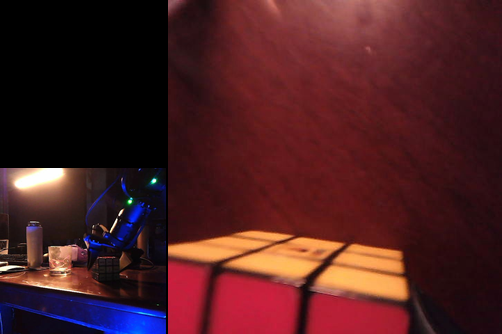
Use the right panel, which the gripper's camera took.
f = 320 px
How far is the cube at (276, 285) from where the fingertips are (centimeters)? A rough figure will do.
Answer:
4 cm
